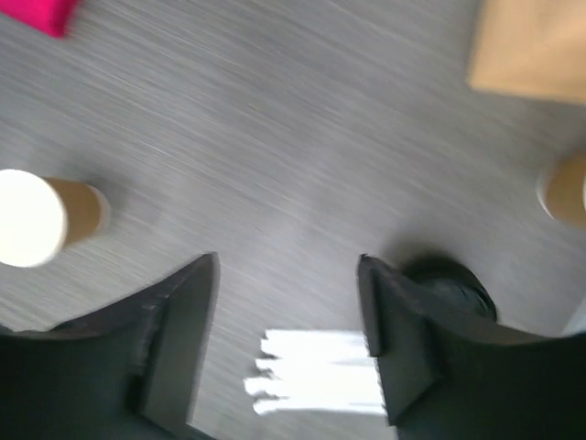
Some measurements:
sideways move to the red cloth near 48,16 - 10 inches to the left
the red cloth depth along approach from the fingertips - 12 inches
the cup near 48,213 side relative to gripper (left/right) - left
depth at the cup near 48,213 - 12 inches
